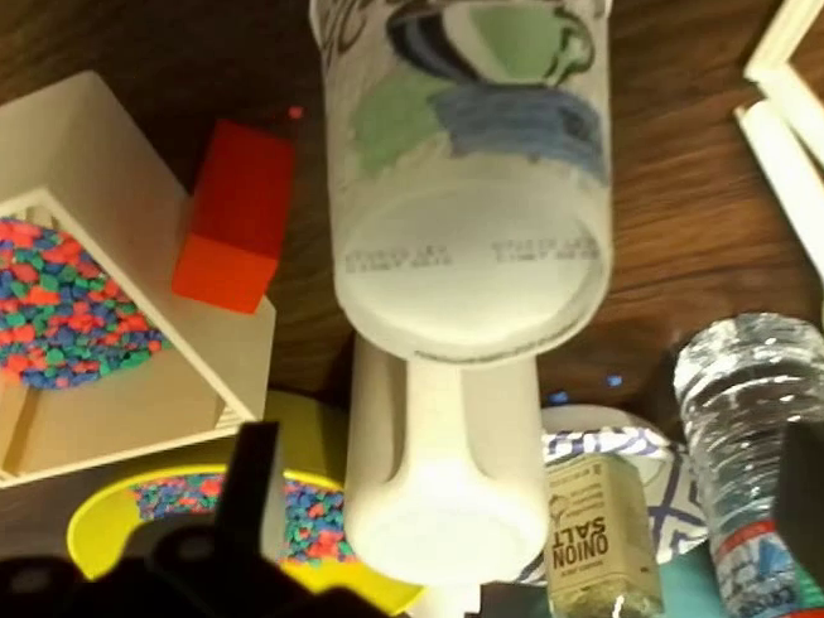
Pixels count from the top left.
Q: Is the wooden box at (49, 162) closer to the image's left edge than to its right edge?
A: yes
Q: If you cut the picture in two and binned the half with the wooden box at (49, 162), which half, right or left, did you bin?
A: left
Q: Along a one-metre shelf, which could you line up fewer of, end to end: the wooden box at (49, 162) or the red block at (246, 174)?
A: the wooden box
